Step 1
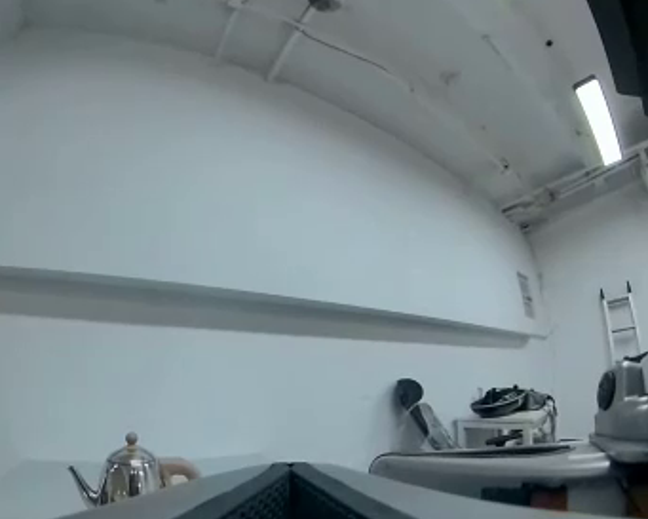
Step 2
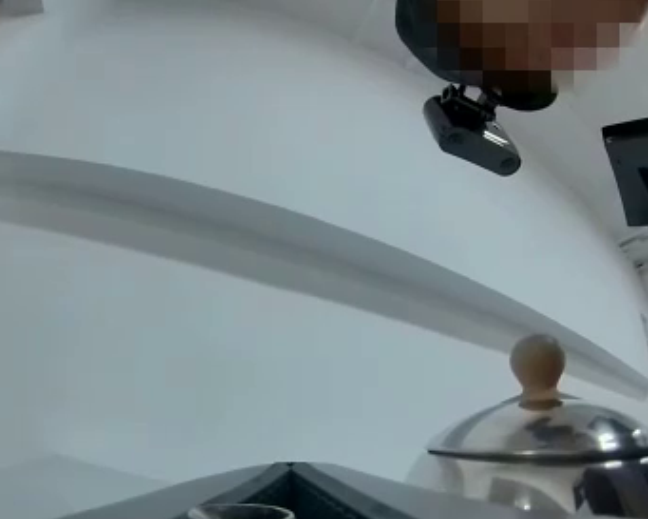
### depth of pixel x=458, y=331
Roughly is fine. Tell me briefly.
Approximately 1.02 metres.

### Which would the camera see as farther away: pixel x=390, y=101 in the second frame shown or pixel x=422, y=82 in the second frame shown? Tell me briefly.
pixel x=422, y=82 in the second frame shown

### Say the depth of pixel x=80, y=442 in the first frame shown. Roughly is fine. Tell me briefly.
Around 0.70 metres.

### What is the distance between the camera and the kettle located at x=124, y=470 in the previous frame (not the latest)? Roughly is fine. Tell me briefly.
0.33 metres.

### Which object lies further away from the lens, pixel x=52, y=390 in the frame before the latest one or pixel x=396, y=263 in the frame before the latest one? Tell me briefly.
pixel x=396, y=263 in the frame before the latest one

